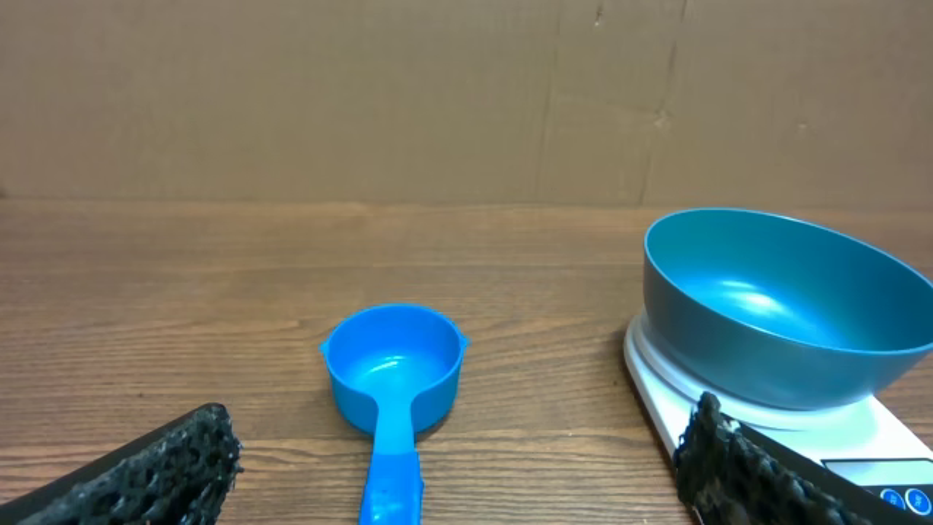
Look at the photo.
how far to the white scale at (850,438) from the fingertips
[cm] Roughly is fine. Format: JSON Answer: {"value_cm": 31}
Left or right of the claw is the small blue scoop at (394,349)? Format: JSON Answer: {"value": "left"}
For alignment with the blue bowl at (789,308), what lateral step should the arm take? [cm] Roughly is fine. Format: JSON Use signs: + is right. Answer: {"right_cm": 24}
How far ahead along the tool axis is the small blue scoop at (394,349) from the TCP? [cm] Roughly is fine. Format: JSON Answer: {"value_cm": 21}
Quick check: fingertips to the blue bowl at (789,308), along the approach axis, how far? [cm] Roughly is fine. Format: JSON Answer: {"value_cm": 24}
